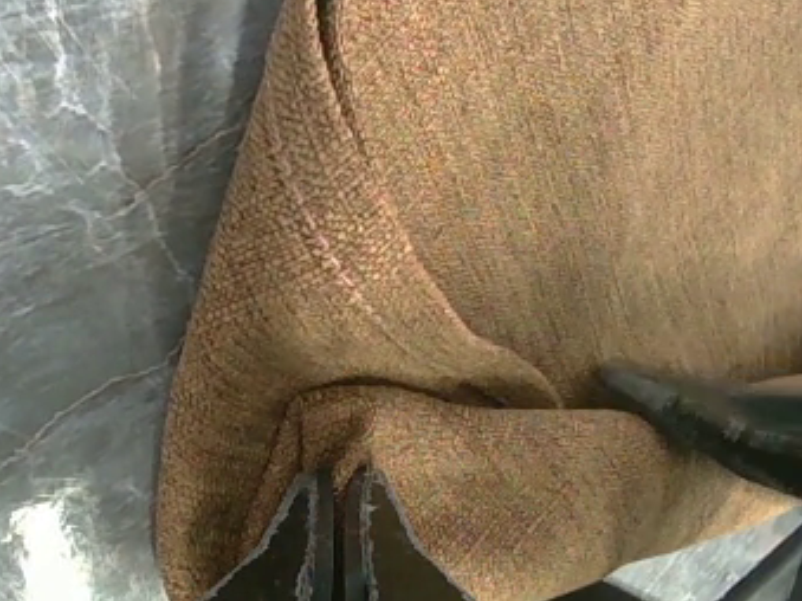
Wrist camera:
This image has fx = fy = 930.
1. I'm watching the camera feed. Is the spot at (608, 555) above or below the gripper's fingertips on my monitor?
below
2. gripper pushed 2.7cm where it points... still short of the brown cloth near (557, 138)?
yep
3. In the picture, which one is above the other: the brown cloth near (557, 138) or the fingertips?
the brown cloth near (557, 138)
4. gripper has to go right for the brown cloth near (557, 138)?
yep
